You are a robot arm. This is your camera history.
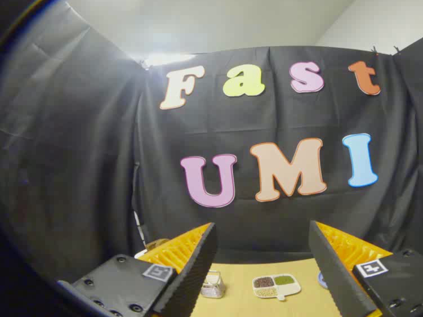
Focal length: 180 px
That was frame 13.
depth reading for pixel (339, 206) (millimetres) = 678
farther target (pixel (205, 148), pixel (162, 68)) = pixel (162, 68)
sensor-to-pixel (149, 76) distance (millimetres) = 1151
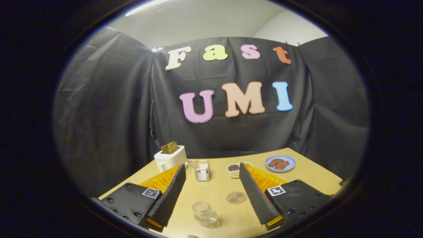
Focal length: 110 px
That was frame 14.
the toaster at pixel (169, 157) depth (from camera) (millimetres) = 489
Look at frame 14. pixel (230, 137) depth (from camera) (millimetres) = 892
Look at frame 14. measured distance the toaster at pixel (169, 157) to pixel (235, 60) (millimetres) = 1005
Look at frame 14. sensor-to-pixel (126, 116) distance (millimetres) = 689
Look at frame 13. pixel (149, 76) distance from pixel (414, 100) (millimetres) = 1709
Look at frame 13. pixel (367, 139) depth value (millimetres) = 657
